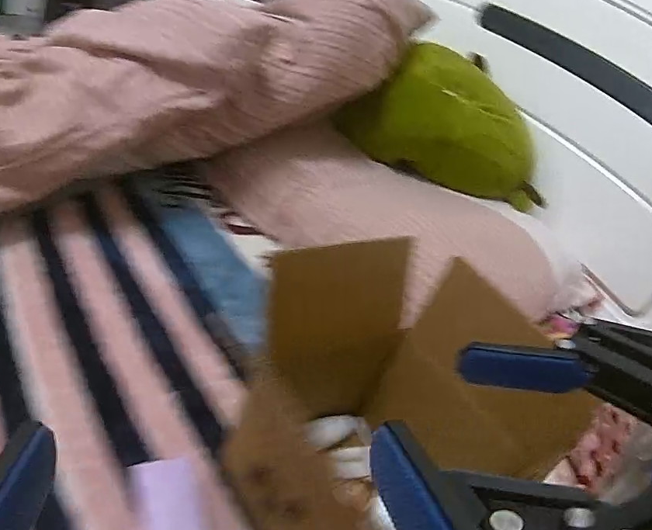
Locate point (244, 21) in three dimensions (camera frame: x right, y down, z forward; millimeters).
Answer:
(-78, -276, 483)

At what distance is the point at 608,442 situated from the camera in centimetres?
48.5

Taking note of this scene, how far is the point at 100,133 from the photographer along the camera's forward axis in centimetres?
44.2

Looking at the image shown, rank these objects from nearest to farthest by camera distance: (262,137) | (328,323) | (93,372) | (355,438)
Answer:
(328,323) → (93,372) → (355,438) → (262,137)

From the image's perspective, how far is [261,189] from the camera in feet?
2.01

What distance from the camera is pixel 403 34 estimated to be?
669 millimetres

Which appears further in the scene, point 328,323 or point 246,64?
point 246,64

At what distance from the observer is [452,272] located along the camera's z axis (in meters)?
0.33

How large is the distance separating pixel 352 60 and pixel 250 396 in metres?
0.50

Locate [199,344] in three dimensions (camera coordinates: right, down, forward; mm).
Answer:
(-113, 71, 413)

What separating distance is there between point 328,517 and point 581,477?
36.2 cm

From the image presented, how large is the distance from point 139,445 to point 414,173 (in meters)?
0.60

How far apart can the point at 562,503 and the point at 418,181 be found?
0.64 m

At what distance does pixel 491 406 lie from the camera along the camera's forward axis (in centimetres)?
30.7

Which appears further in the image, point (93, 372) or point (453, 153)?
point (453, 153)

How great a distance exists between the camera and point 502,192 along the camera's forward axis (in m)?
0.70

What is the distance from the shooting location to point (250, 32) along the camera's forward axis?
48.3cm

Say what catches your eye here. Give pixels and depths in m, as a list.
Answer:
- pale lilac card (178, 522): 0.244 m
- green plush (445, 122): 0.673 m
